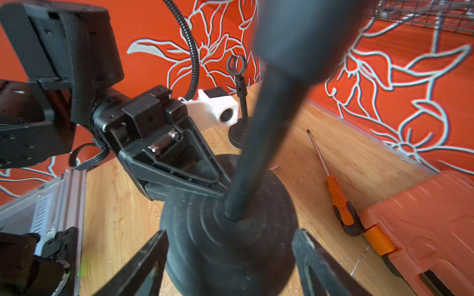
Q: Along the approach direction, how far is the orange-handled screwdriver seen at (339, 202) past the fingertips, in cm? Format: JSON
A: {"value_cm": 17.7}
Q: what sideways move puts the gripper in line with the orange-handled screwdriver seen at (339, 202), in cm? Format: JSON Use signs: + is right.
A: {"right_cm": 20.4}
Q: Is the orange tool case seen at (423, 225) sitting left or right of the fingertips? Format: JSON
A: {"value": "right"}
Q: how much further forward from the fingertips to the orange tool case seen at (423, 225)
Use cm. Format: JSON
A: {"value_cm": 11.3}
